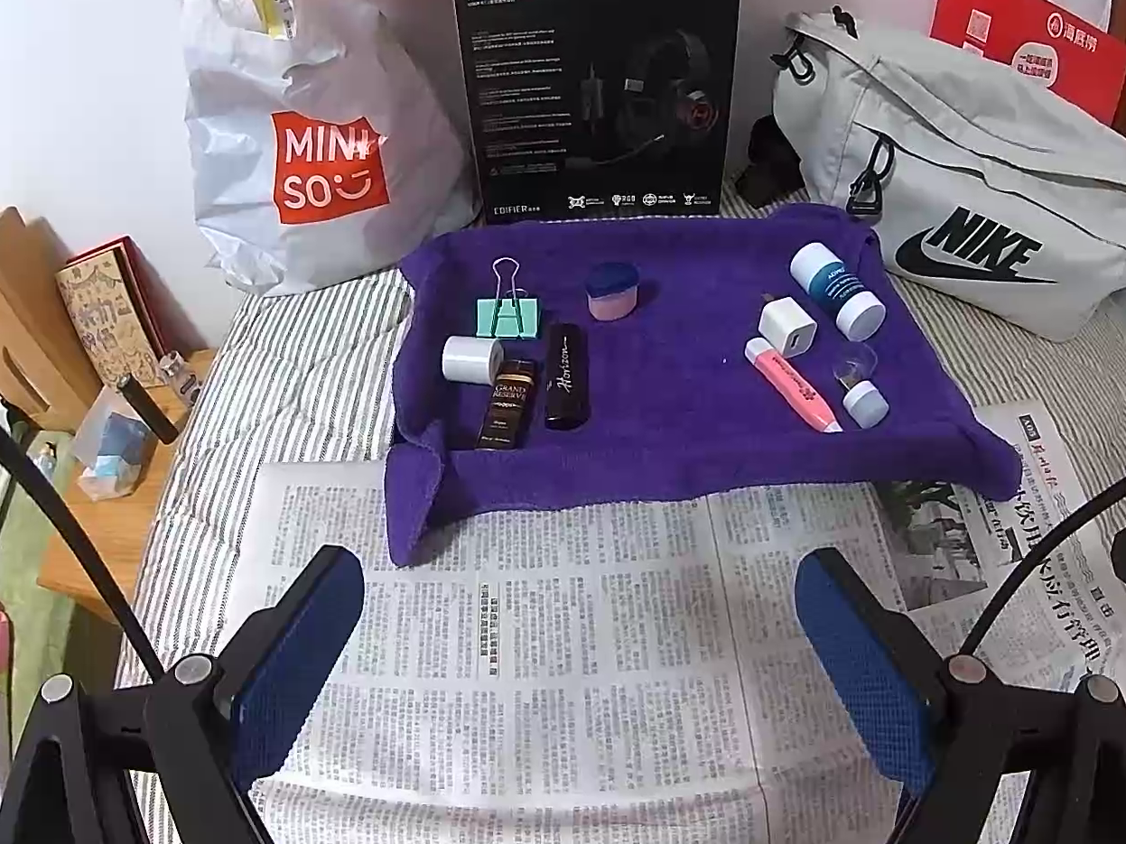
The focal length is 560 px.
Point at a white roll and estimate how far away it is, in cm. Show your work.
Location: (470, 359)
Edges: (442, 357), (501, 363)
Apparent size = sqrt((501 - 442)**2 + (363 - 357)**2) = 59 px
Physical size ~ 3.6 cm
Distance from the camera = focal length * physical size / apparent size = 560 * 3.6 / 59 = 34.2 cm
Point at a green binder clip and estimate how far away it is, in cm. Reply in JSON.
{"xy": [510, 314], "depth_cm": 36.7}
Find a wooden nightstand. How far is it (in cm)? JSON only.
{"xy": [119, 526], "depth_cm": 46.0}
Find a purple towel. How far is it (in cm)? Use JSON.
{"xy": [686, 420], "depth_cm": 32.2}
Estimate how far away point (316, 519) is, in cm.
29.1
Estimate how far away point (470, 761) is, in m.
0.208
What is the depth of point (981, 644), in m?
0.218
